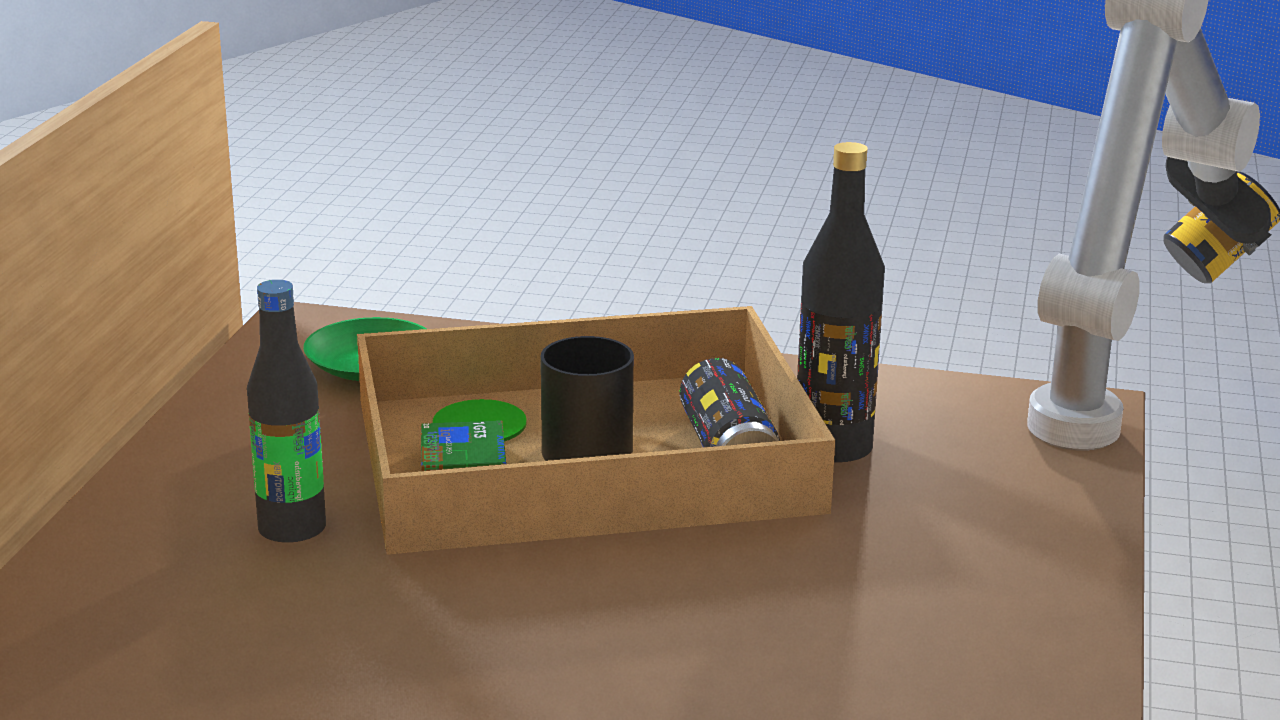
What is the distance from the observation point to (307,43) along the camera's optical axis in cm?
532.3

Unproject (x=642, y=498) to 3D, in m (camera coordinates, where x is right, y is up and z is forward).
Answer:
(0.002, -0.122, 1.777)

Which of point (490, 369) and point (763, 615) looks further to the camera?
point (490, 369)

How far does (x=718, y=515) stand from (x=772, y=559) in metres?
0.076

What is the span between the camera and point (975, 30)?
16.384ft

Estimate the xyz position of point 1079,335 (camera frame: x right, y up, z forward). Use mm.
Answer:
(415, 23, 1906)

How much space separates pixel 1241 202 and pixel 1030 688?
2.481 ft

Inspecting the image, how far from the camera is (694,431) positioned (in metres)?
1.960

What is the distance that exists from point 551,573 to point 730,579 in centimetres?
15.3

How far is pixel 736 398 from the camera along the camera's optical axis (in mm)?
1874

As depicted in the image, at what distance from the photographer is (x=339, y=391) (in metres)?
2.037

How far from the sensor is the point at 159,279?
6.746 ft

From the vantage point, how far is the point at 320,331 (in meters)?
2.107

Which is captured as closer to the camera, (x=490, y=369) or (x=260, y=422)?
(x=260, y=422)

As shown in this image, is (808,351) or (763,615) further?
(808,351)

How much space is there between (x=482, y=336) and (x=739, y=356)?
26.8cm

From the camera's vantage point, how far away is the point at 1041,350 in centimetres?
363.4
